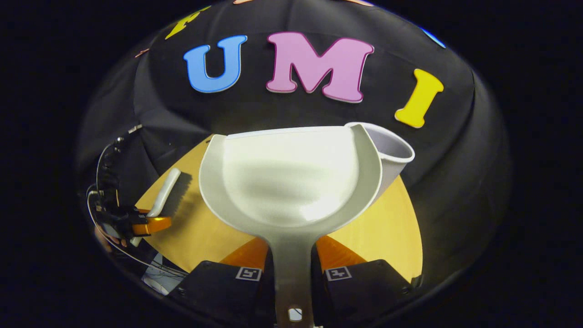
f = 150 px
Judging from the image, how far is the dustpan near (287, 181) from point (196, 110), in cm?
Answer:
47.3
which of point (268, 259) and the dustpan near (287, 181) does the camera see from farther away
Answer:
dustpan near (287, 181)
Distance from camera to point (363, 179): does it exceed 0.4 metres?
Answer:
no
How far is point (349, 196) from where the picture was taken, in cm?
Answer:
15.3
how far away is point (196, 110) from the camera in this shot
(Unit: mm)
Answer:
394
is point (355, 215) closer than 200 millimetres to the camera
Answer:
yes
